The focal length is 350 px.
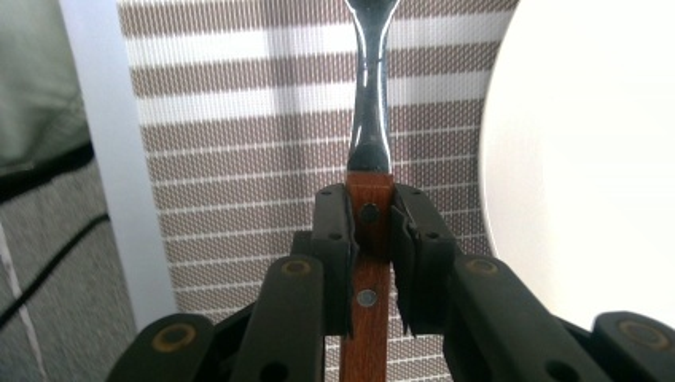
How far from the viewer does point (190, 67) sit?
138mm

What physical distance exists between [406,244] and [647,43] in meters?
0.147

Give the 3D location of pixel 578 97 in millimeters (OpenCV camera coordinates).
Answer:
(103, -39, 146)

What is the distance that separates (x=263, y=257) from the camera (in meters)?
0.163

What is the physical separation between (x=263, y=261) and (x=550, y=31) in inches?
5.72

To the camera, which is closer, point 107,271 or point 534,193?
point 534,193

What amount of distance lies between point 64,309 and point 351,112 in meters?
1.171

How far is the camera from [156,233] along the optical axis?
0.514 feet

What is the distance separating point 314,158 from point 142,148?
0.073 metres

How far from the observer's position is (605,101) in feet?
0.484

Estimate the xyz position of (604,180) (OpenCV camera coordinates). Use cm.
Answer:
(12.3, -0.5, 15.8)

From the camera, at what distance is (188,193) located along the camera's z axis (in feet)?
0.500

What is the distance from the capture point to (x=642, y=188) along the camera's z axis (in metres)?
0.161

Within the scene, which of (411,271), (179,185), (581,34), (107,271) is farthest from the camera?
(107,271)

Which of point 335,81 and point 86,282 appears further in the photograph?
point 86,282

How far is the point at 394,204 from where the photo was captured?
95 millimetres

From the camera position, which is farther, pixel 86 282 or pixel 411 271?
pixel 86 282

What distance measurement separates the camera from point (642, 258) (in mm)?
169

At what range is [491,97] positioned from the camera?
0.115 m

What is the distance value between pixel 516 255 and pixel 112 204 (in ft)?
0.570

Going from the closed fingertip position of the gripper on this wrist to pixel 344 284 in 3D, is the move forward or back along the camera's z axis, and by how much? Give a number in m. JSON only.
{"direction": "back", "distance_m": 0.036}

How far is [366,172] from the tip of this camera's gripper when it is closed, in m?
0.020

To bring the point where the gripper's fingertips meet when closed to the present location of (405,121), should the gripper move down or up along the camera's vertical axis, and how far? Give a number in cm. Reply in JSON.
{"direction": "up", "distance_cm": 3.7}

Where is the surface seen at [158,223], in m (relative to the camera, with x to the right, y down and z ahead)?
(-0.080, 0.015, 0.155)

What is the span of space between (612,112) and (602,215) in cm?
4.8

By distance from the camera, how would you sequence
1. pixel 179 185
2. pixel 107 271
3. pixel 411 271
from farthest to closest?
pixel 107 271 → pixel 179 185 → pixel 411 271

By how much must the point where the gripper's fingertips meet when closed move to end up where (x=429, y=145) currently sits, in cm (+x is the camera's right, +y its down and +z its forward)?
(3.2, -2.7, 4.1)
